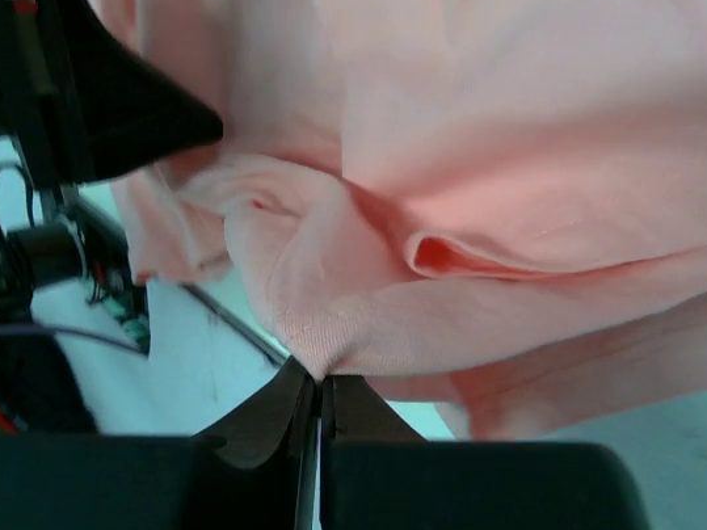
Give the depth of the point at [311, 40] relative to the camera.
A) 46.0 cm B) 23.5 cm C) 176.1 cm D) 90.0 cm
B
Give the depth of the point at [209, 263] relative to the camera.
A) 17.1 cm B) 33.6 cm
B
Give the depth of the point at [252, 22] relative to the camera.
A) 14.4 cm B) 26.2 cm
B
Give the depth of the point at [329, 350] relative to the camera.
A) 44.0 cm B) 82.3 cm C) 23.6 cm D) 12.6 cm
D
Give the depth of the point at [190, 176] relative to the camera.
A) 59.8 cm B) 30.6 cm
B
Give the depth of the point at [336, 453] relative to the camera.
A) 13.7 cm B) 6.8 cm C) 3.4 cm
C
